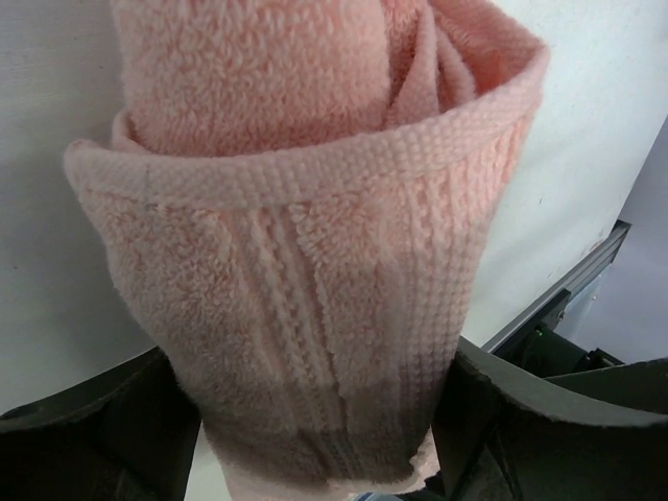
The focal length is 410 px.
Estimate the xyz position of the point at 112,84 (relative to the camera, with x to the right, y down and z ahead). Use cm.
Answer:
(-5.6, -4.2, 9.9)

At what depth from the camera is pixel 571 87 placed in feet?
0.890

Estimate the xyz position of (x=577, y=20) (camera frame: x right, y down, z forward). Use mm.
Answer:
(138, -136, 235)

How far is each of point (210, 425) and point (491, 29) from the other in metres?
0.111

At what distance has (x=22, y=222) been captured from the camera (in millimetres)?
100

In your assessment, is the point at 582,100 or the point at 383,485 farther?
the point at 582,100

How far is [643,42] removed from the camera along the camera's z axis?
0.321m

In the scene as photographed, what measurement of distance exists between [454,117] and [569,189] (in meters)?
0.363

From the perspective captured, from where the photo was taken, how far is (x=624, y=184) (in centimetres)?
50.6

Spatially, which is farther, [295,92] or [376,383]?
[376,383]

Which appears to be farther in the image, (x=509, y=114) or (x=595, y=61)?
(x=595, y=61)

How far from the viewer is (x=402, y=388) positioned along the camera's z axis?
0.094 metres

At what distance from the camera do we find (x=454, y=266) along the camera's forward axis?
79 mm

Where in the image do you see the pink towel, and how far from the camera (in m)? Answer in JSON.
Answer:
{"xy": [314, 262], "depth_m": 0.072}

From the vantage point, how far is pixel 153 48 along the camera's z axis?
6.5cm

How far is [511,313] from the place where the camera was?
43.6 centimetres

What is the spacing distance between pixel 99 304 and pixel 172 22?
9.3 centimetres
